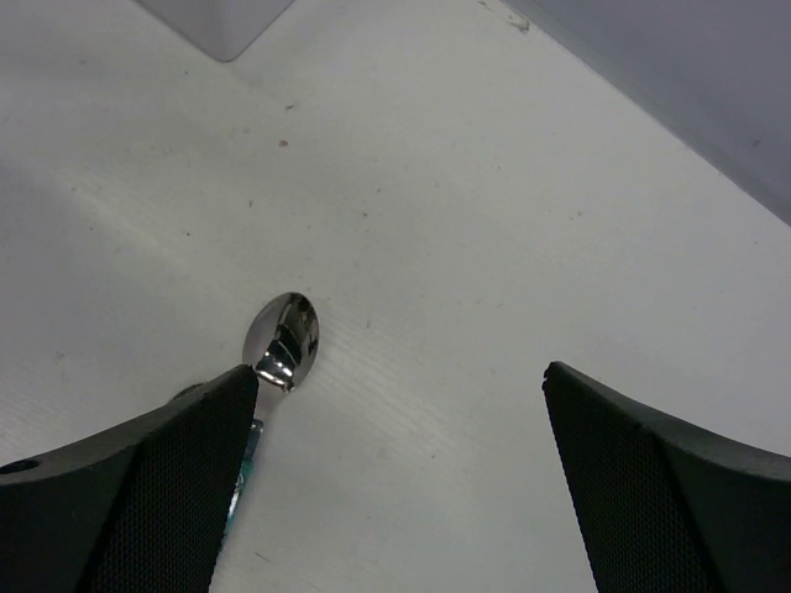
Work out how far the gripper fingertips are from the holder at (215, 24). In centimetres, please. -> The Euclidean distance from the gripper fingertips to the holder at (215, 24) is 25.4 cm.
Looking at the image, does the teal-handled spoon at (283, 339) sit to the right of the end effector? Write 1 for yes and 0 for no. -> 0
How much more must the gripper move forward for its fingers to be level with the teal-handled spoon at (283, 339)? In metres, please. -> The teal-handled spoon at (283, 339) lies ahead of the gripper tips, along the gripper axis, by 0.077 m.
